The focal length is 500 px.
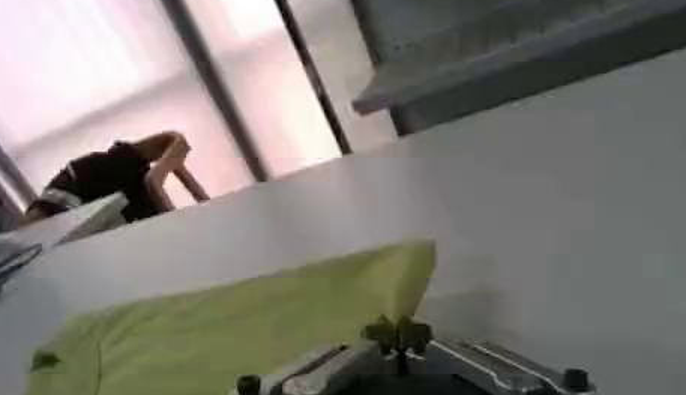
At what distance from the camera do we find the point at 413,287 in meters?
0.253

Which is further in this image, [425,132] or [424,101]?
[424,101]

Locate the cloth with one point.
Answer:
(230, 362)

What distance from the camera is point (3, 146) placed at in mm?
2349

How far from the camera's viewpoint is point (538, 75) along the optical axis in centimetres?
128.5

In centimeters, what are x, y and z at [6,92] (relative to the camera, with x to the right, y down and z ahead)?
(-139.0, -43.1, 220.0)

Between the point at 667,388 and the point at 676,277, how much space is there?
0.063 meters

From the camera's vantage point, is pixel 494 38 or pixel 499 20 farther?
pixel 499 20

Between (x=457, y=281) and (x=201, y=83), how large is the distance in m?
1.783

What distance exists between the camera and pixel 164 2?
1.791 m

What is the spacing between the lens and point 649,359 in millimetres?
177

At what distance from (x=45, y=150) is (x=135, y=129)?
505 mm

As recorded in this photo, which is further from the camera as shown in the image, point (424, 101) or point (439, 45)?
point (424, 101)

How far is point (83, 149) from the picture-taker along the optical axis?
2.234 metres

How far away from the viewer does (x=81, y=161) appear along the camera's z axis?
189.7 cm

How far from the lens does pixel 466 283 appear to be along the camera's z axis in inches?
10.64

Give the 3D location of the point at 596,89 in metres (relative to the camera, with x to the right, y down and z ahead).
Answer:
(0.230, -0.098, 0.437)

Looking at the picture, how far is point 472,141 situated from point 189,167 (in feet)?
6.011
